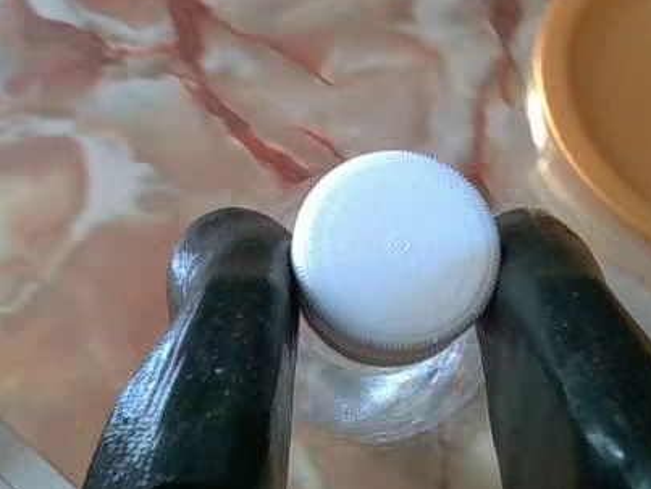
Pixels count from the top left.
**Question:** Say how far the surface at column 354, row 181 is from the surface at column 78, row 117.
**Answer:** Estimated: 210 mm.

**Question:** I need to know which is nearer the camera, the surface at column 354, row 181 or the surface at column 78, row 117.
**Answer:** the surface at column 354, row 181

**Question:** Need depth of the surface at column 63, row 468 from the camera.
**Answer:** About 219 mm.

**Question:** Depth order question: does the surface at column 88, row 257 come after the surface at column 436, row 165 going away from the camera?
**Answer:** yep

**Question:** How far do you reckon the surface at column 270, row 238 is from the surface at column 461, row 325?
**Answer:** My estimate is 28 mm.

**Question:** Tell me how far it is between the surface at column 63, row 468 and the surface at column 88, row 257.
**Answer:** Around 73 mm.

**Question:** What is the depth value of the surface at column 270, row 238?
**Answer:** Maybe 91 mm.

